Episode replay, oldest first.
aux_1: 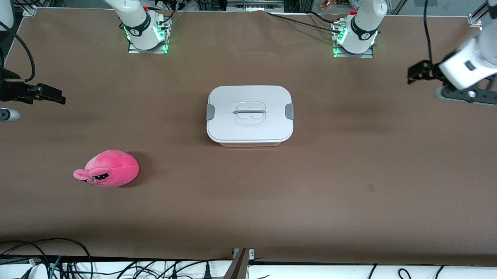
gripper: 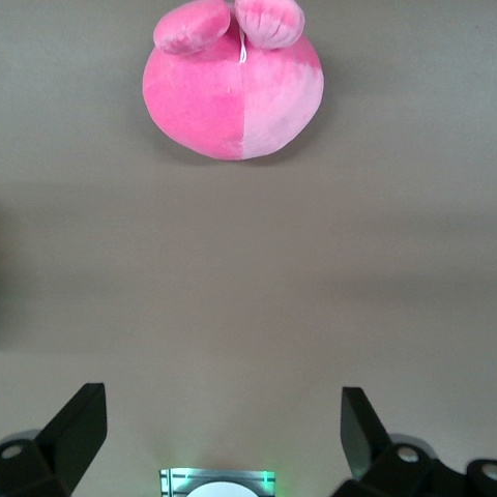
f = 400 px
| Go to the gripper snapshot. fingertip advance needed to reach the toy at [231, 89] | 9.3 in |
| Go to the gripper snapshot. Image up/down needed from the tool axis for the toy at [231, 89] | up |
